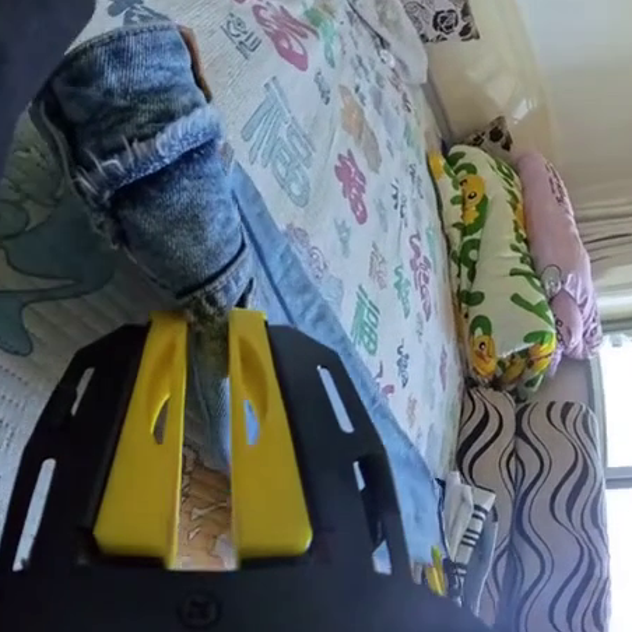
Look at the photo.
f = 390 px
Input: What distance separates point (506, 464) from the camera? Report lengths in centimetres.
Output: Somewhere near 121.2 cm.
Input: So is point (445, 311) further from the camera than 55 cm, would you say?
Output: Yes
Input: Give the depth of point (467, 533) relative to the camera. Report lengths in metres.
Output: I'd say 0.836 m.
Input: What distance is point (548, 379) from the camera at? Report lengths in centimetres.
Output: Point (548, 379) sits about 145.1 cm away.
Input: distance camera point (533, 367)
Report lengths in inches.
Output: I'd estimate 53.3 in.
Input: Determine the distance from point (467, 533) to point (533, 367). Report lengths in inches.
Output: Straight line: 29.0 in.
